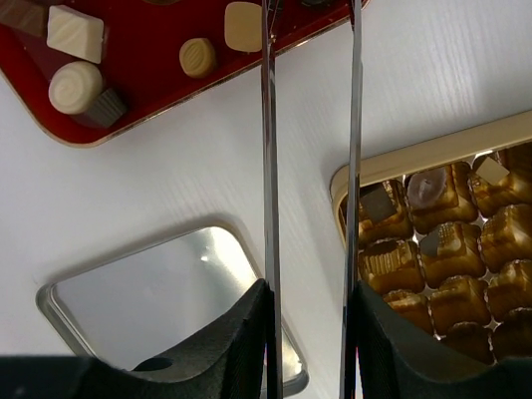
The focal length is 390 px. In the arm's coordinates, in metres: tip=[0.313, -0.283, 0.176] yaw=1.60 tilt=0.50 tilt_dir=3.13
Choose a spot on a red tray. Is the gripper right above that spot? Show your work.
Red tray: at (144, 34)
Going straight down, the gripper lands at: (308, 186)
Gap right in the picture ≈ -0.105 m
Gap up in the picture ≈ 0.103 m
Picture right, in the arm's axes = (cos(yaw), sin(yaw)) = (cos(1.60), sin(1.60)) = (-0.029, 1.000)
Picture up, in the arm's axes = (-sin(yaw), cos(yaw)) = (-1.000, -0.029)
Move = gap right × picture right + gap up × picture up = -0.105 × (-0.029, 1.000) + 0.103 × (-1.000, -0.029) = (-0.100, -0.108) m
Goal = tip + move = (0.313, -0.283) + (-0.100, -0.108) = (0.213, -0.391) m
Length of the move = √((-0.100)² + (-0.108)²) = 0.147 m
Lined up (within 0.02 m)? 0.147 ≥ 0.02, so no
